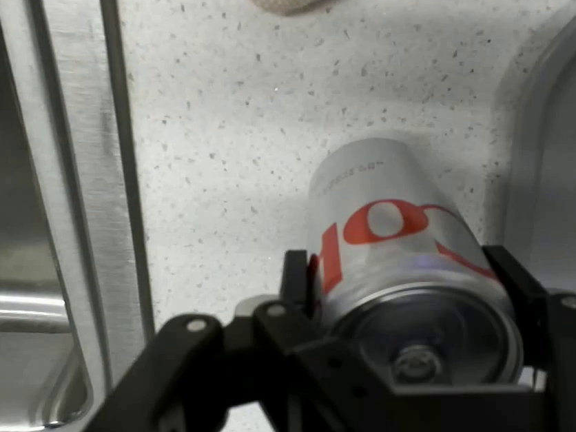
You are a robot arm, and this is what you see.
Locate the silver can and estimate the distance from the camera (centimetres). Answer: 397,255, 13.5cm
